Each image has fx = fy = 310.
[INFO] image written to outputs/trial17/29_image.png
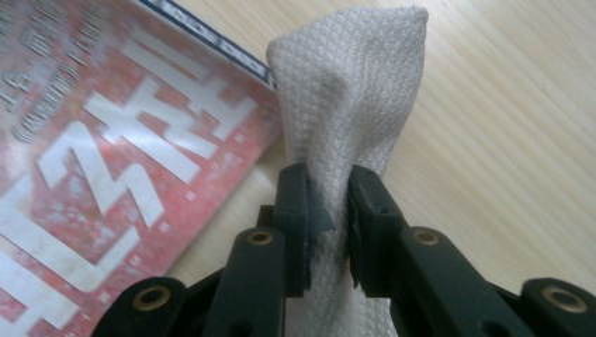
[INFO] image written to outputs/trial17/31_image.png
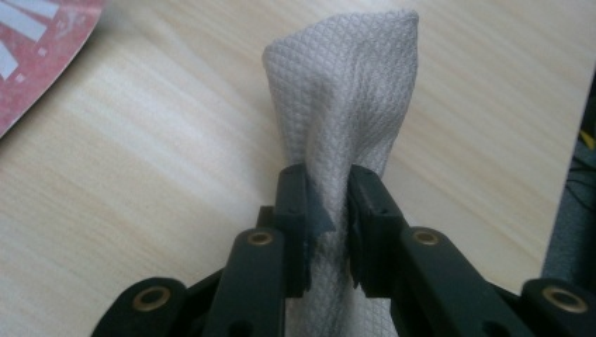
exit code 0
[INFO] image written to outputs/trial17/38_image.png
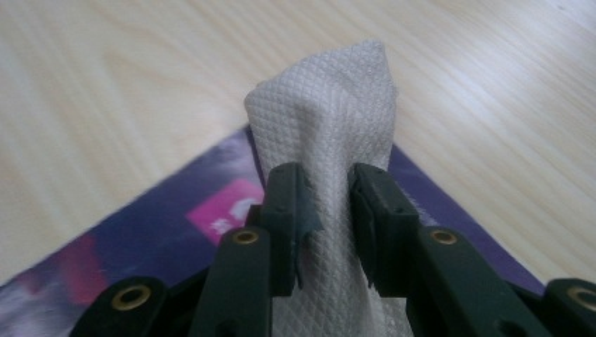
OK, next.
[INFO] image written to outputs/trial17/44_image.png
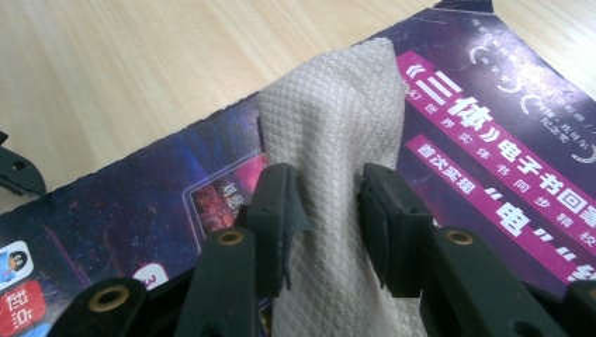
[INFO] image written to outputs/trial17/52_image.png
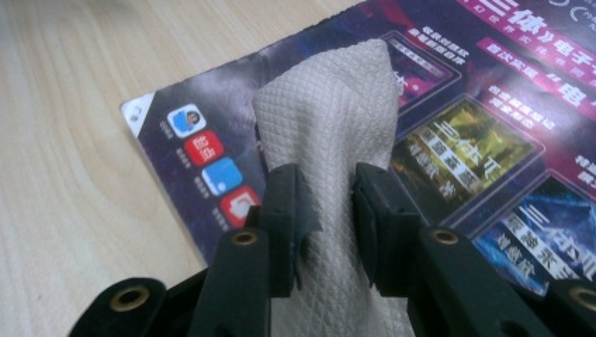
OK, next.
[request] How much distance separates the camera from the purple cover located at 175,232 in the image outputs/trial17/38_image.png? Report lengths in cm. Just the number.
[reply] 10.5
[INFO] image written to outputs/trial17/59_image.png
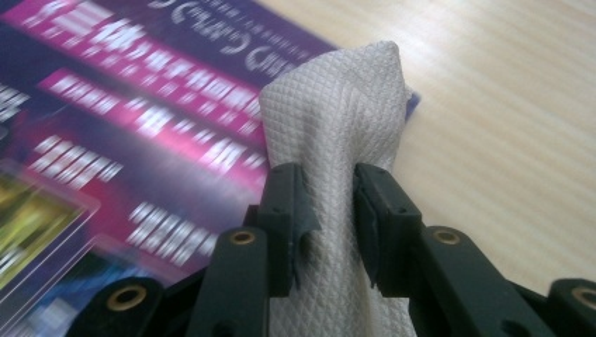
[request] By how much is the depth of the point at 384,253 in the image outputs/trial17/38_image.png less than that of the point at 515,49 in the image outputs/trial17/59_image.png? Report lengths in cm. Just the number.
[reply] 10.3
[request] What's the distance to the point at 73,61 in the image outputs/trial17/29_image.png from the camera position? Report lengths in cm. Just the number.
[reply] 10.8
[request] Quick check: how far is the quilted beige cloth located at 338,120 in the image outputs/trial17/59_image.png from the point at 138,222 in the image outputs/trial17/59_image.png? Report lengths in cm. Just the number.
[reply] 7.6
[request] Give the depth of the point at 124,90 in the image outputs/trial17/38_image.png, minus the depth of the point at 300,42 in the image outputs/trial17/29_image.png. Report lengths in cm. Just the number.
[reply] 4.4
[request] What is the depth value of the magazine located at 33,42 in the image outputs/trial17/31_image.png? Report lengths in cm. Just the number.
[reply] 13.0
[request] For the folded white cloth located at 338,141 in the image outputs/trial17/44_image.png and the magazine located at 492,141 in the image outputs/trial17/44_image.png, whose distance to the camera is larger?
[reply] magazine
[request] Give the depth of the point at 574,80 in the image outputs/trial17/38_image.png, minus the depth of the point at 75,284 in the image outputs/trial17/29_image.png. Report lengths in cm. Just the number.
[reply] 7.5
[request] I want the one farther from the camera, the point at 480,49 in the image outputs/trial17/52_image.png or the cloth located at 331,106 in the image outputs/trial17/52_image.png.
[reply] point at 480,49 in the image outputs/trial17/52_image.png
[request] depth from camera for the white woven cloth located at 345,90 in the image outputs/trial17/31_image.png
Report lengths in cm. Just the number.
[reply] 8.9
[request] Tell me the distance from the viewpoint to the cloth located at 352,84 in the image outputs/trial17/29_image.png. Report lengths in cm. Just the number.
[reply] 8.9
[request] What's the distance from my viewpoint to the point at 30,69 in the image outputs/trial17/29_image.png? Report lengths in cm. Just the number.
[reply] 10.4
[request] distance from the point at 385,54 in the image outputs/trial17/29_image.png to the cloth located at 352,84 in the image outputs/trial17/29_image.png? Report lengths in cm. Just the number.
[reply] 1.7
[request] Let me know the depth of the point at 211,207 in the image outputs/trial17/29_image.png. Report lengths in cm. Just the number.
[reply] 11.3
